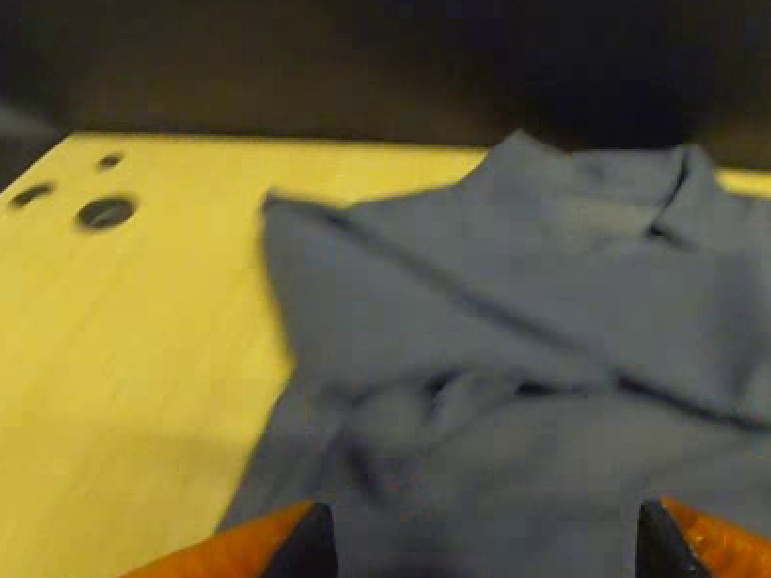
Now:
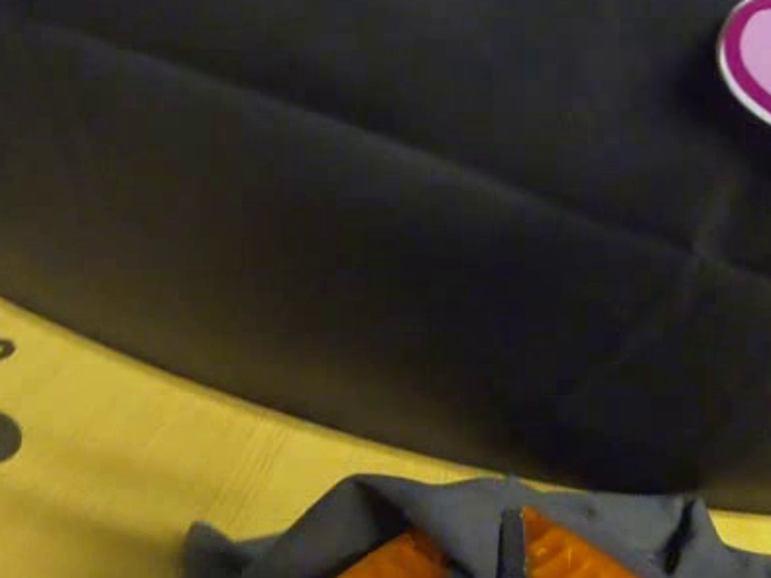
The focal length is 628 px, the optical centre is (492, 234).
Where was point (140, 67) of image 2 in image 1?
out of view
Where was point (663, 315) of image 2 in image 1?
out of view
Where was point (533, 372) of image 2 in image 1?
[490, 28]
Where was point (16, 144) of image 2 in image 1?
out of view
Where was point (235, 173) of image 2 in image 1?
out of view
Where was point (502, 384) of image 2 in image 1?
[474, 45]
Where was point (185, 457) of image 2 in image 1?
[267, 184]
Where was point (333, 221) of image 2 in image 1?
out of view
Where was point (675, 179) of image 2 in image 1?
out of view
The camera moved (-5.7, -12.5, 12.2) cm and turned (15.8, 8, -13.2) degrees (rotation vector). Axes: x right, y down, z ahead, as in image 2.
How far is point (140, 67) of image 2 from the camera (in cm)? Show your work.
Same point in image 1: out of view, so can't triangulate
Estimated depth ≈ 22.4 cm
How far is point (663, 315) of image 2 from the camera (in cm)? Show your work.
Same point in image 1: out of view, so can't triangulate
Estimated depth ≈ 27.4 cm
